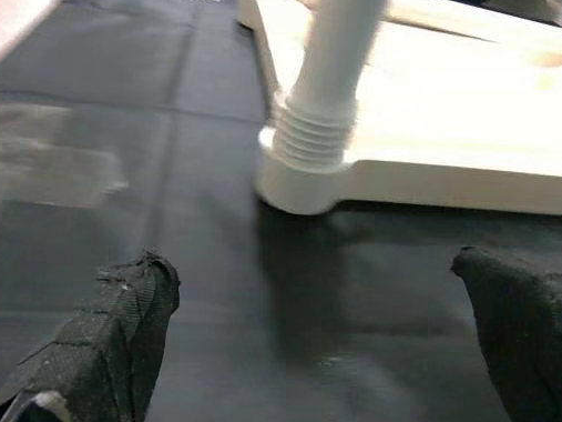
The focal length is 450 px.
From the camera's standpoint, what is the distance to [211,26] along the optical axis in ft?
1.605

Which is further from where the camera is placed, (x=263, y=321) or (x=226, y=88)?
(x=226, y=88)

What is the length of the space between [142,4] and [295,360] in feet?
1.482

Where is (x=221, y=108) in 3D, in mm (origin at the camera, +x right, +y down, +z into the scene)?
(-47, -80, 355)

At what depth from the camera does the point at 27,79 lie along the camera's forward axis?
1.094 feet

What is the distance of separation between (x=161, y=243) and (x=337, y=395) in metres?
0.114

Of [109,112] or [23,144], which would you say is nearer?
[23,144]

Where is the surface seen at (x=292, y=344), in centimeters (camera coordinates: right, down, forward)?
(0.5, 5.9, 19.7)

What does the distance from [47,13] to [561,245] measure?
481mm

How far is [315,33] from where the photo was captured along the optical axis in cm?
21.0

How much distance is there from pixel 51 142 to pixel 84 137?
20 millimetres

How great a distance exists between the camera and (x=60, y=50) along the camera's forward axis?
381 mm

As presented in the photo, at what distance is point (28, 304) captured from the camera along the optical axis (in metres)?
0.188

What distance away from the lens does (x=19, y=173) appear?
0.826 feet

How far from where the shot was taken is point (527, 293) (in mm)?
77

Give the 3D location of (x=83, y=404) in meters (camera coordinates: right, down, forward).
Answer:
(-0.027, 0.026, 0.061)

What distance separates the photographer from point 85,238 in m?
0.223

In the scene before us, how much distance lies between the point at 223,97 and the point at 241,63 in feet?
0.243

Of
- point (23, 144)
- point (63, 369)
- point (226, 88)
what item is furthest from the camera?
point (226, 88)

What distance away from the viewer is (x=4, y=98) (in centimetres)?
30.8

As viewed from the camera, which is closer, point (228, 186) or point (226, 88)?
point (228, 186)

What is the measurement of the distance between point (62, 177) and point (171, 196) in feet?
0.201

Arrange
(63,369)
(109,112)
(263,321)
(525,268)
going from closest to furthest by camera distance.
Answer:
(63,369) < (525,268) < (263,321) < (109,112)
